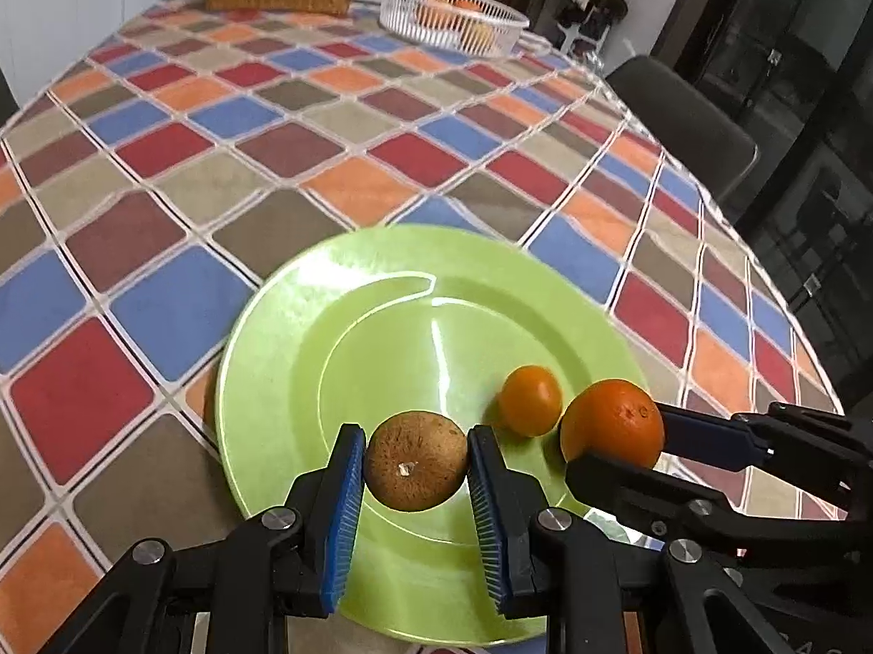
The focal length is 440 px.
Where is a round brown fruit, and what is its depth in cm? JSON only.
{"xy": [416, 460], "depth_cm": 10.1}
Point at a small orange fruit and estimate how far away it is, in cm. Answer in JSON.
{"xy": [530, 400], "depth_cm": 19.0}
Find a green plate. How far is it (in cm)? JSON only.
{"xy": [348, 332], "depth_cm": 21.5}
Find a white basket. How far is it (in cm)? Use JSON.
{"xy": [453, 15], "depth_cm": 53.9}
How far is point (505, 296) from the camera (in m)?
0.251
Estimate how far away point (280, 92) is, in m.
0.374
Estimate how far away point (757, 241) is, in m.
1.124
